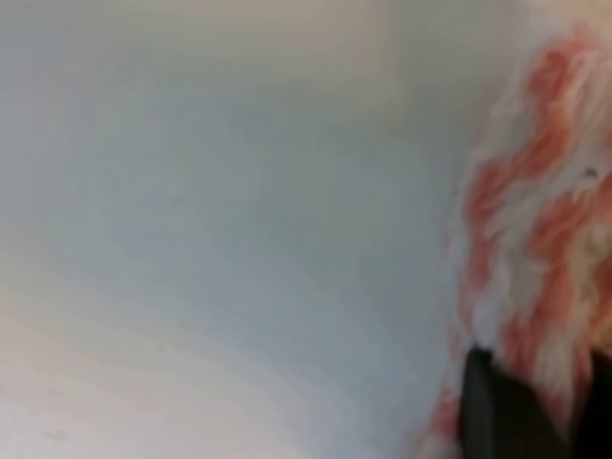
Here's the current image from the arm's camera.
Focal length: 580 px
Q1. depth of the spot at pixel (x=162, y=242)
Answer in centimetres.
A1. 13.1 cm

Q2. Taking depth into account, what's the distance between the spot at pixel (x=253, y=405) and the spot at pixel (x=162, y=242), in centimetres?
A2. 4.4 cm

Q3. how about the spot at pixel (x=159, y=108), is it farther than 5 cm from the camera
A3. yes

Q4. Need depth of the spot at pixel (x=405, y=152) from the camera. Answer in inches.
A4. 4.9 in

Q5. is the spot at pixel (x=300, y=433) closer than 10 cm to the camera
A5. no

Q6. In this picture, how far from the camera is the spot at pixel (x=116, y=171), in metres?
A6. 0.129 m

